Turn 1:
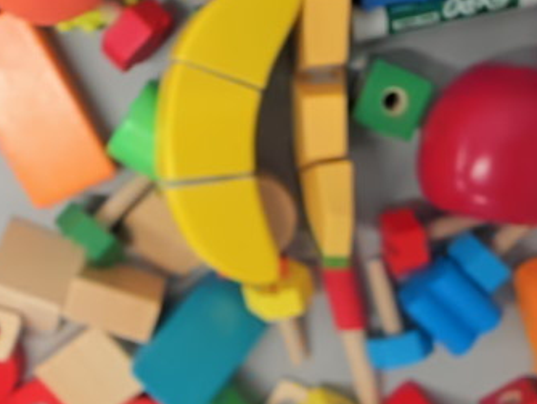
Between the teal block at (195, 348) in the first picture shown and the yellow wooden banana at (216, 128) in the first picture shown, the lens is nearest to the yellow wooden banana.
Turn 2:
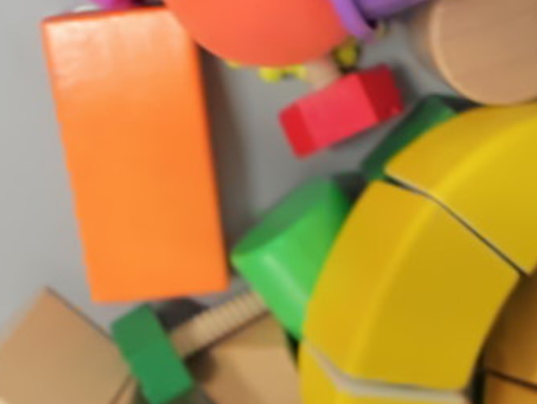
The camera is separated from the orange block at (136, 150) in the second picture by 10.0 in.
